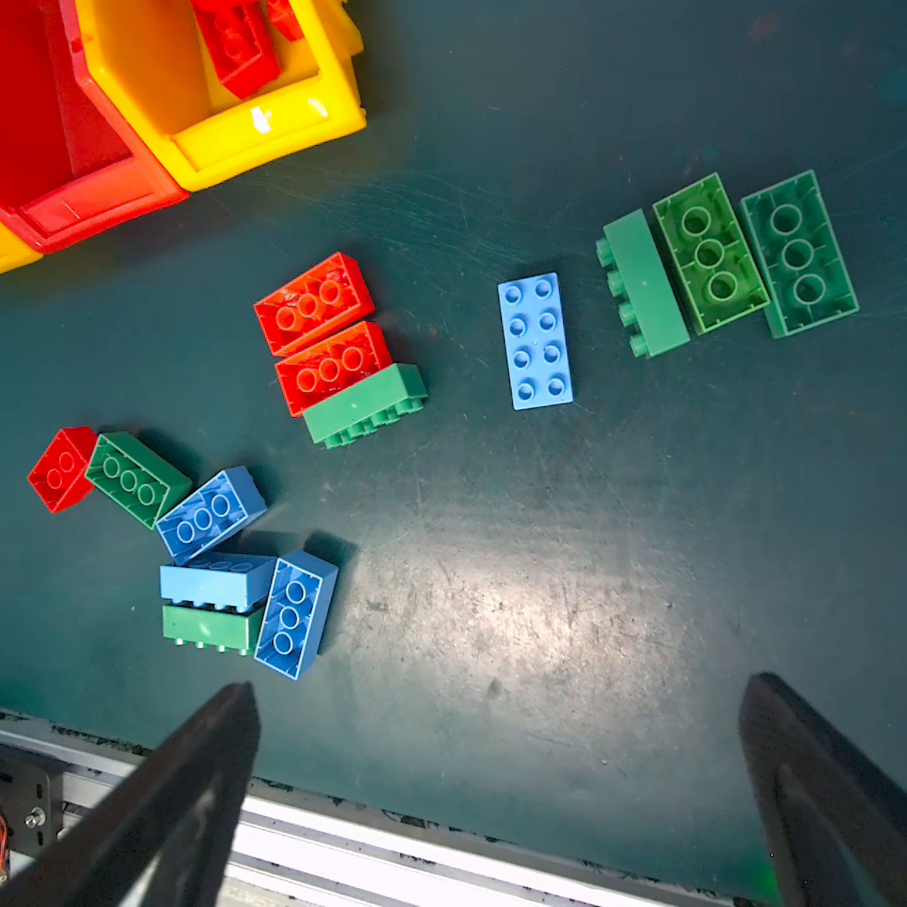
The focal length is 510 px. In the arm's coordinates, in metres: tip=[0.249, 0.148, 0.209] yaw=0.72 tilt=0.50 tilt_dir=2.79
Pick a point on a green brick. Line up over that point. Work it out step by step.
Green brick: pixel (712, 256)
Spot straight below the gripper: (563, 510)
Gap right in the picture: about 0.071 m
Gap up in the picture: about 0.122 m
Picture right, in the arm's axes = (cos(yaw), sin(yaw)) = (cos(0.72), sin(0.72)) = (0.752, 0.659)
Picture up, in the arm's axes = (-sin(yaw), cos(yaw)) = (-0.659, 0.752)
Move = gap right * picture right + gap up * picture up = 0.071 * (0.752, 0.659) + 0.122 * (-0.659, 0.752) = (-0.027, 0.139) m
Target = tip + move = (0.249, 0.148) + (-0.027, 0.139) = (0.222, 0.287) m
Distance to move = sqrt((-0.027)^2 + 0.139^2) = 0.142 m
Lined up before the move (within 0.02 m)? 0.142 >= 0.02, so no
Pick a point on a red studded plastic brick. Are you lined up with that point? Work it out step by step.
Red studded plastic brick: pixel (323, 300)
Spot straight below the gripper: (563, 510)
Gap right in the picture: about -0.135 m
Gap up in the picture: about 0.112 m
Picture right, in the arm's axes = (cos(yaw), sin(yaw)) = (cos(0.72), sin(0.72)) = (0.752, 0.659)
Picture up, in the arm's axes = (-sin(yaw), cos(yaw)) = (-0.659, 0.752)
Move = gap right * picture right + gap up * picture up = -0.135 * (0.752, 0.659) + 0.112 * (-0.659, 0.752) = (-0.175, -0.005) m
Target = tip + move = (0.249, 0.148) + (-0.175, -0.005) = (0.074, 0.143) m
Distance to move = sqrt((-0.175)^2 + (-0.005)^2) = 0.175 m
Lined up (within 0.02 m)? 0.175 >= 0.02, so no
